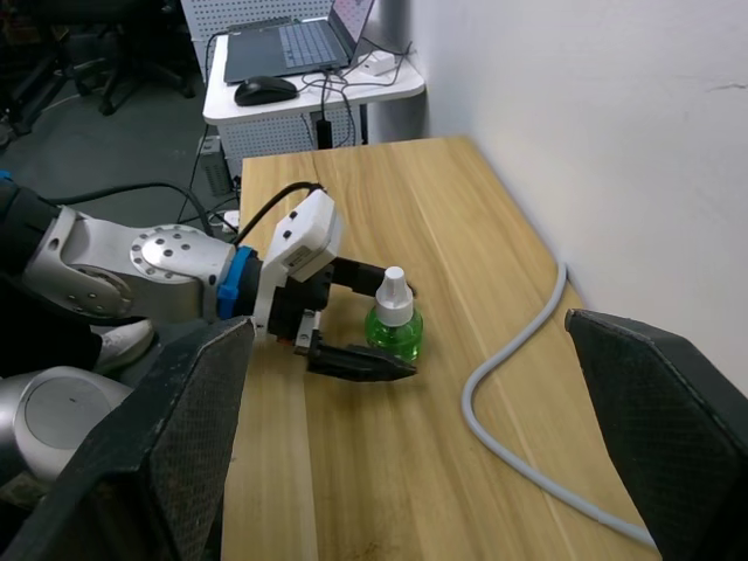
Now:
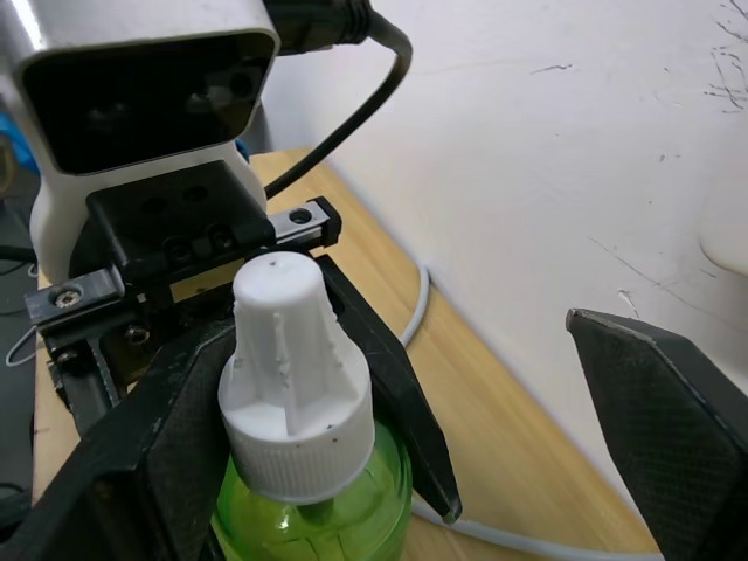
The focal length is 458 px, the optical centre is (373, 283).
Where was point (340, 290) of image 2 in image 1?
moved
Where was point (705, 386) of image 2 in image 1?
on the gripper
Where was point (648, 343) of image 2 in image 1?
on the gripper
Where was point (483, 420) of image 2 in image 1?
hidden
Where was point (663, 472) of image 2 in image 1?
on the gripper
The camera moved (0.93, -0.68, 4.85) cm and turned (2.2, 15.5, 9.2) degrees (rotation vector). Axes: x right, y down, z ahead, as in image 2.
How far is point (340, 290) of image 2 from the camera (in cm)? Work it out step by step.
Same point in image 1: it moved, so can't triangulate
Depth by eye ~ 12.7 cm
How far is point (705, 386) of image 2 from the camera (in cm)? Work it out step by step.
Same point in image 1: it moves with the camera, so can't triangulate
Depth by eye ~ 6.5 cm
